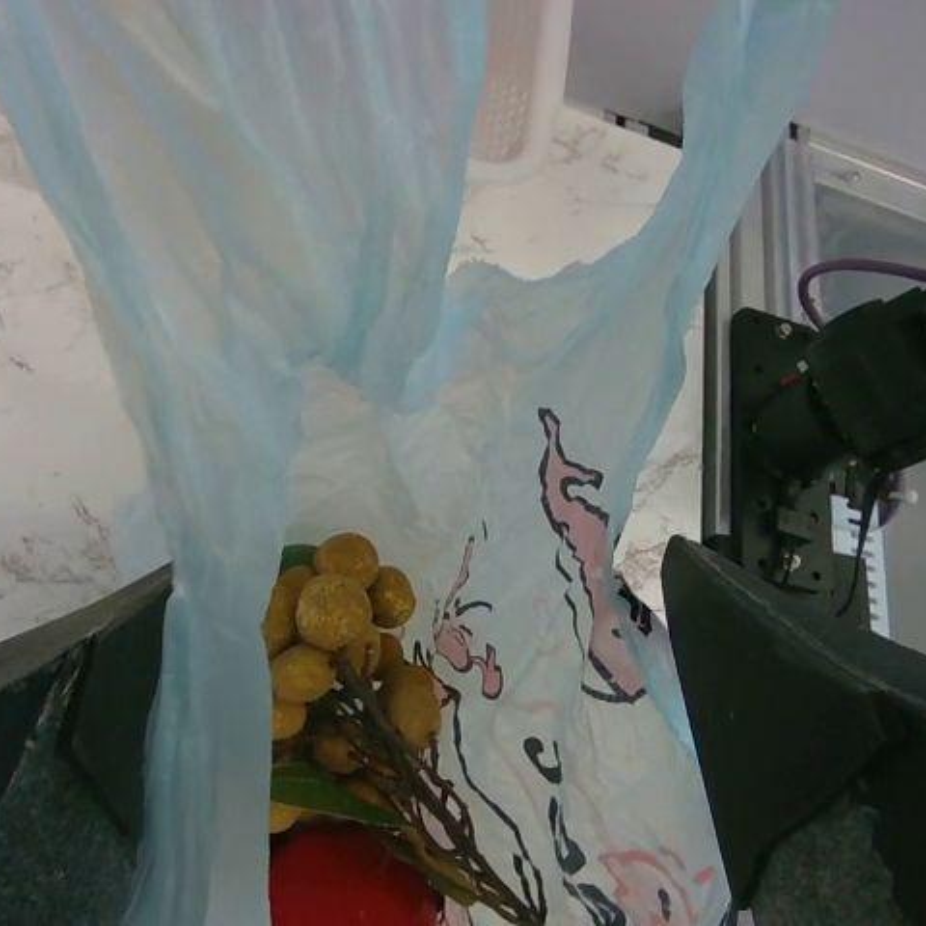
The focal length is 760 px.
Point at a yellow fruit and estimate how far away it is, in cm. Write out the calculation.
Pixel: (305, 676)
Edge pixels: (302, 645), (302, 703)
Apparent size = 703 - 645 = 58 px
Physical size ≈ 2.1 cm
Distance = focal length × physical size / apparent size = 760 × 2.1 / 58 = 27.5 cm
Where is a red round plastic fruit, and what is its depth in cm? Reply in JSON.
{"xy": [334, 876], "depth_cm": 27.8}
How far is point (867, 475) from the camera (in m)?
0.531
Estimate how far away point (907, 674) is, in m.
0.088
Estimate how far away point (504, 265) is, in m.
0.505
